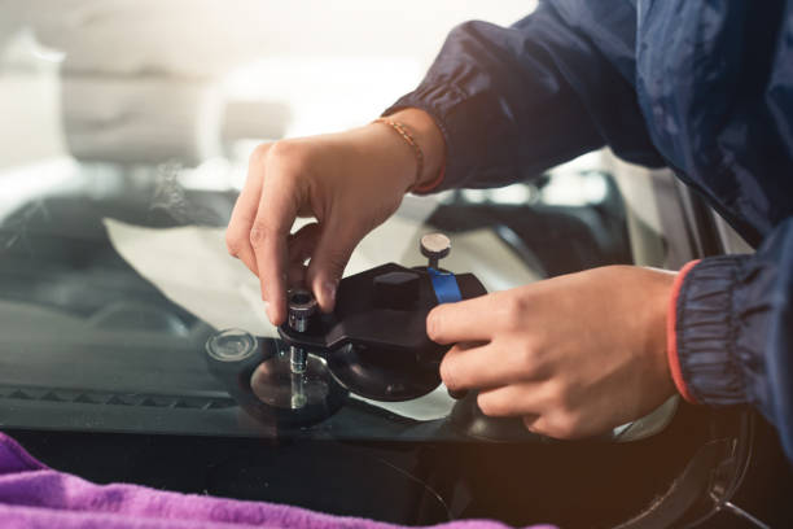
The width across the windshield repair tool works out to eight centimetres.
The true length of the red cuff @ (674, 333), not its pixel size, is seven centimetres.
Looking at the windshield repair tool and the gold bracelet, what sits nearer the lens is the windshield repair tool.
